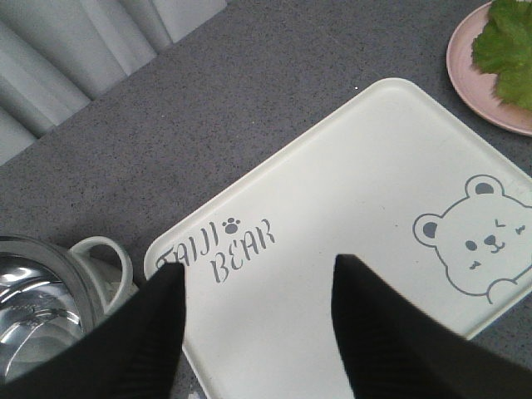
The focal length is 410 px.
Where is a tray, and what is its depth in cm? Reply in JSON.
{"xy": [391, 183], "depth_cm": 45.0}
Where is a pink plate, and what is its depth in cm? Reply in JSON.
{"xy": [475, 86], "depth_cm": 47.3}
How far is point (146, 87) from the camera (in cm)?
60.7
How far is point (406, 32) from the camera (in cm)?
53.8
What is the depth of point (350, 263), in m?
0.110
